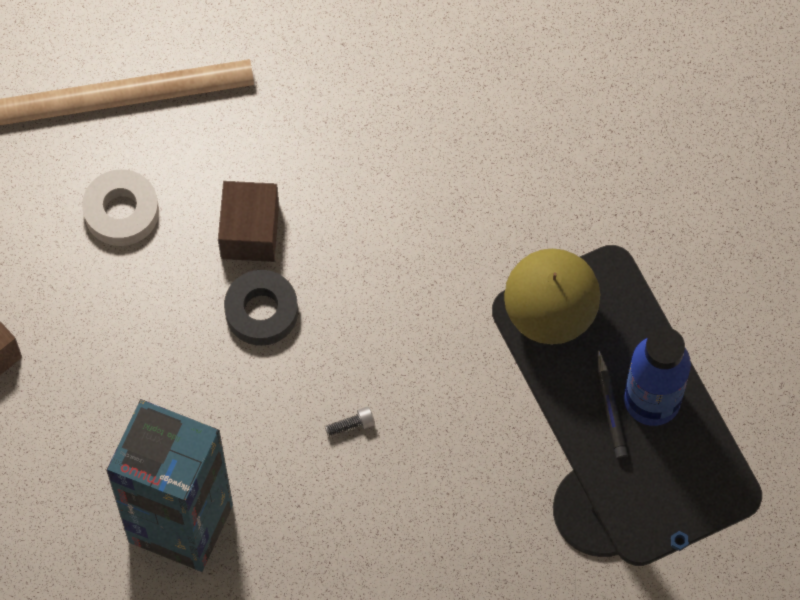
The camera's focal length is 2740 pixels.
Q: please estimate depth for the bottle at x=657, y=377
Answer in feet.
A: ~6.9 ft
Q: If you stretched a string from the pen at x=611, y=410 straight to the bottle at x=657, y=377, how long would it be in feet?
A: ~0.3 ft
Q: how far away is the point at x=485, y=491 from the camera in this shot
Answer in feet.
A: ~8.1 ft
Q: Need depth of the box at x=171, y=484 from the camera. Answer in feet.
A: ~7.4 ft
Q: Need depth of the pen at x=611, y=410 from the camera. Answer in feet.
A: ~7.2 ft
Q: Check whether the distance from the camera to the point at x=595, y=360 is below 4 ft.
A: no
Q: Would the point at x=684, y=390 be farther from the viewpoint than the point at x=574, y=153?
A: no
